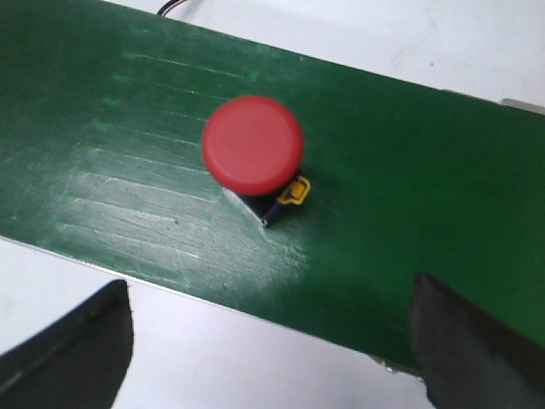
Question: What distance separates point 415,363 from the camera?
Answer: Depth: 0.207 m.

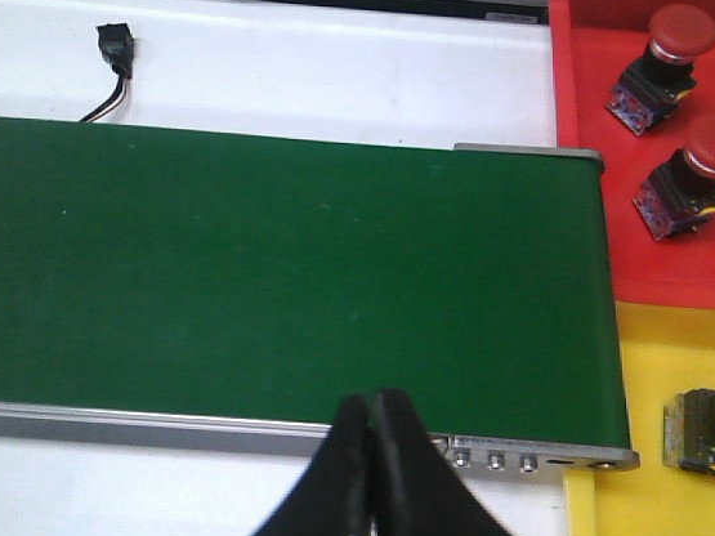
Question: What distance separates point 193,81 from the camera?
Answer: Depth: 0.441 m.

